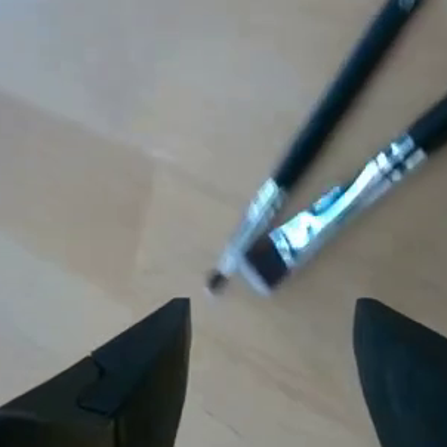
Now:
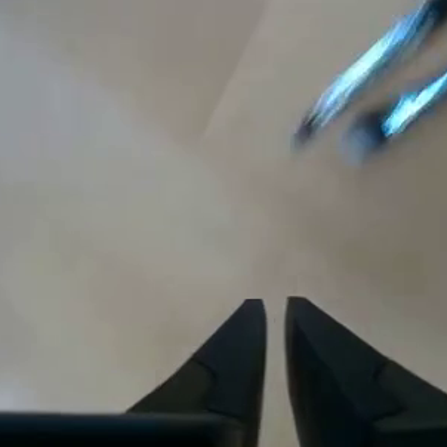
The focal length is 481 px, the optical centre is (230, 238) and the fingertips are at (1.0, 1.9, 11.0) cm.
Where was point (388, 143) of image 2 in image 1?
[286, 281]
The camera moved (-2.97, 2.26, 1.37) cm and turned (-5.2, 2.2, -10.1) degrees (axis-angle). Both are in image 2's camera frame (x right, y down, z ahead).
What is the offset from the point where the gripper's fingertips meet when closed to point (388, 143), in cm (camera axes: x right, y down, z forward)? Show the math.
Match in image 1: (286, 281)
Lens distortion: small
With the camera's turn undone = (286, 281) rotated by (5.2, -2.2, 10.1) degrees = (263, 245)
Parallax in x = 263 - 388 = -125 px
Pixels from centre = 263 - 230 = 33 px
Depth = (focal length * move right - pixels from centre * move ahead) / parallax = (481 * (-2.97) - 33 * 1.37) / (-125) = (-1428.57 - 45.21) / (-125) = -1473.78 / (-125) = 11.8 cm
Right of the camera = (x - centre x) * depth / focal length = (388 - 230) * 11.8 / 481 = 3.9 cm
Down from the camera = (y - centre y) * depth / focal length = (143 - 238) * 11.8 / 481 = -2.3 cm
From the fingertips = (right, down, depth) - fingertips = (3.9, -2.3, 11.8) - (1.0, 1.9, 11.0) = (2.9, -4.2, 0.8) cm
Between the fingers? no
